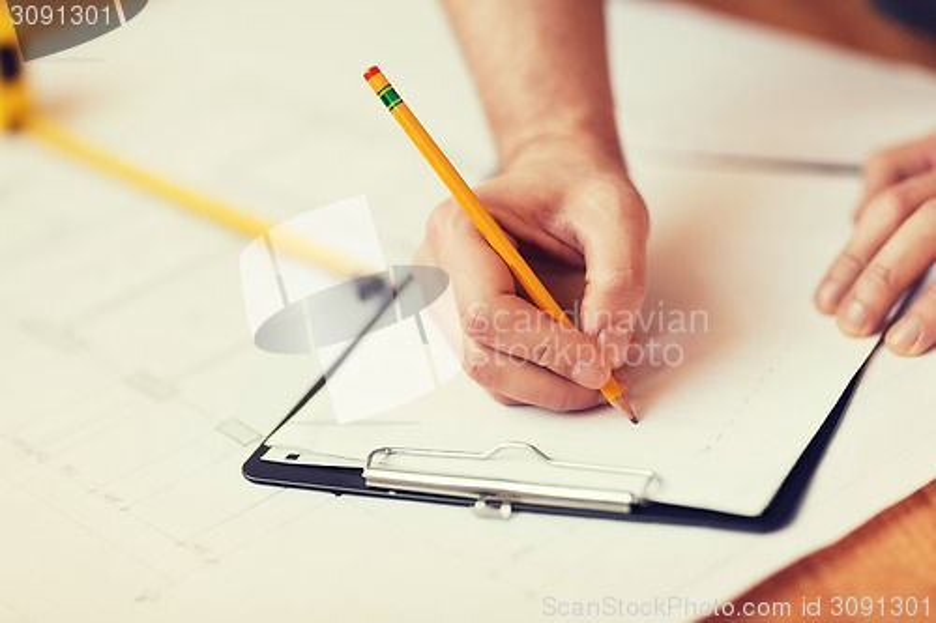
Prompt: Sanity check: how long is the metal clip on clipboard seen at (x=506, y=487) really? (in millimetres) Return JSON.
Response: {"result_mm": 107}

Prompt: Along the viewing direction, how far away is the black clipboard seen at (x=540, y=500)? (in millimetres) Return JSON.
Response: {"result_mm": 681}

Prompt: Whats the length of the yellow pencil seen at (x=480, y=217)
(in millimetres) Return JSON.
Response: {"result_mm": 177}

